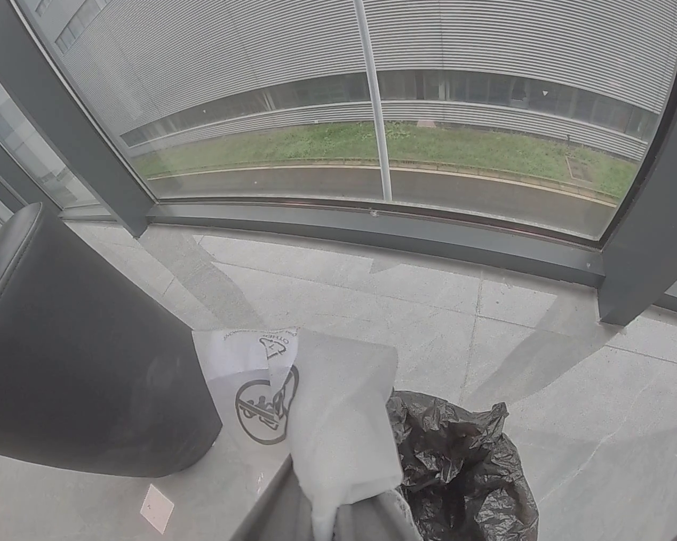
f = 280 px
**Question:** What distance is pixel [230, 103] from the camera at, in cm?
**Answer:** 55.0 centimetres

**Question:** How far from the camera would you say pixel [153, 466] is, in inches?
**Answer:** 12.6 inches

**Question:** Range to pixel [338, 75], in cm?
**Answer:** 44.7 centimetres

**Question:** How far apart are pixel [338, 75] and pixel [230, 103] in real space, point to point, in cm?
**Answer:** 26.2 centimetres

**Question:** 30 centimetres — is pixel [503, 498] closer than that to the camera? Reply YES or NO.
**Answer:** YES

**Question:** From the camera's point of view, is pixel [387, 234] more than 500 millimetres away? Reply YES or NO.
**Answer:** YES

